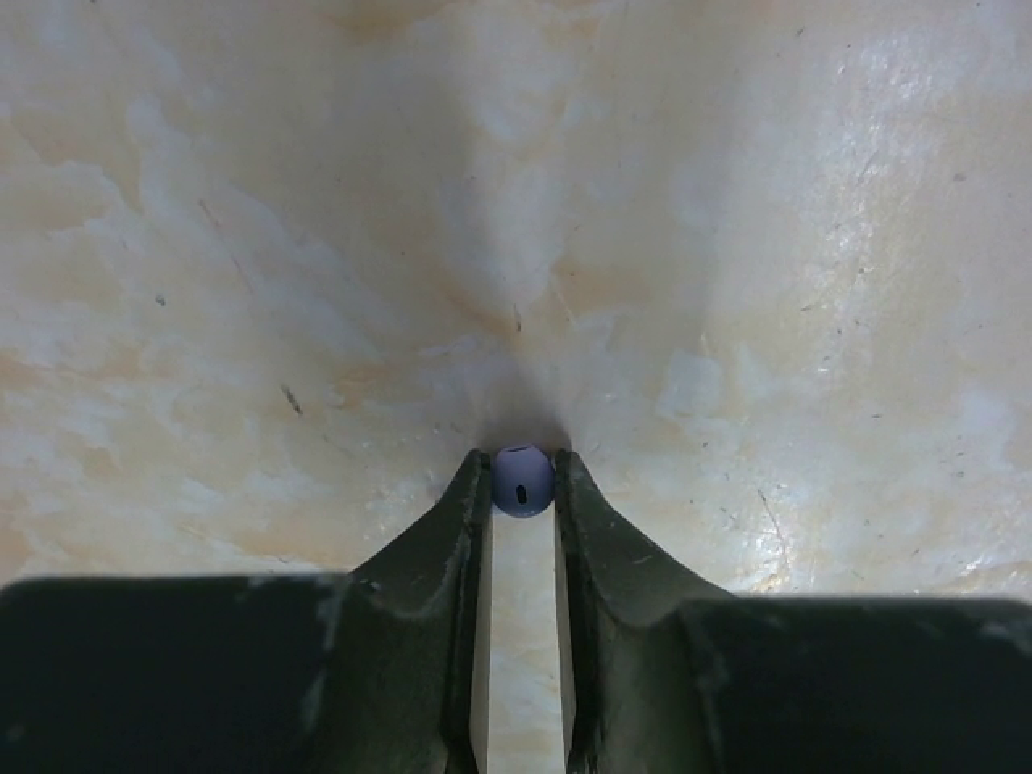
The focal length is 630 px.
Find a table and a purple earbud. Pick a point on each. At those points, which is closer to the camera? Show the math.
Table: pixel (869, 145), depth ≈ 10.8 cm
Purple earbud: pixel (521, 478), depth ≈ 14.1 cm
Depths: 10.8 < 14.1
Answer: table
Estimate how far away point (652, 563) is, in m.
0.08
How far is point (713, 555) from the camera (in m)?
0.17
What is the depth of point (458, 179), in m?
0.12
